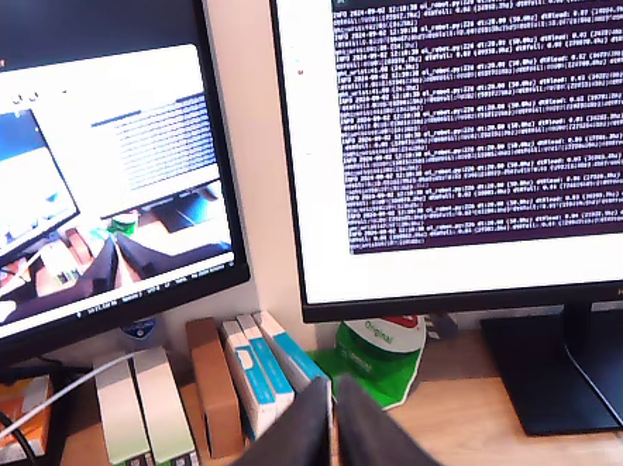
### Check the photo: how much farther is the green packet at (378, 354) than the spot at pixel (391, 225), in cm?
11.7 centimeters

### Check the photo: how much farther is the spot at pixel (203, 434) than the spot at pixel (117, 113), in cm?
7.9 centimeters

### Check the photo: how much farther is the spot at pixel (55, 416) than the spot at pixel (481, 82), in cm?
12.0 centimeters

### what depth is the spot at pixel (237, 231) at
In cm, please.
58.2 centimeters

### Quick one: depth of the spot at pixel (59, 354), in cm?
62.9 centimeters

### Straight-line distance, the spot at pixel (203, 434) to the green packet at (378, 354), in cm?
18.4 centimeters

